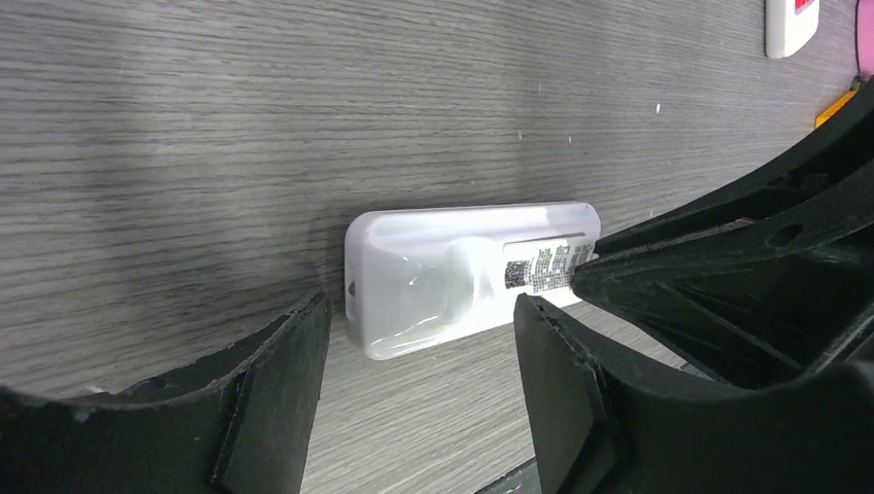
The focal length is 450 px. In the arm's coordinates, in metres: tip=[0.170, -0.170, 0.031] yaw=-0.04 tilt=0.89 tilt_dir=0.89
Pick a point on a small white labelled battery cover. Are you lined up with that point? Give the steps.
Small white labelled battery cover: at (444, 265)
Going straight down, the gripper lands at: (423, 301)
Error right in the picture: about 0.009 m
Error up in the picture: about 0.011 m
Picture right, in the arm's axes = (cos(yaw), sin(yaw)) = (cos(-0.04), sin(-0.04)) = (0.999, -0.040)
Picture up, in the arm's axes = (-sin(yaw), cos(yaw)) = (0.040, 0.999)
Move = error right * picture right + error up * picture up = 0.009 * (0.999, -0.040) + 0.011 * (0.040, 0.999) = (0.009, 0.011) m
Target = tip + move = (0.170, -0.170) + (0.009, 0.011) = (0.179, -0.159) m
Length of the move = sqrt(0.009^2 + 0.011^2) = 0.014 m
Lined up (within 0.02 m)? 0.014 < 0.02, so yes
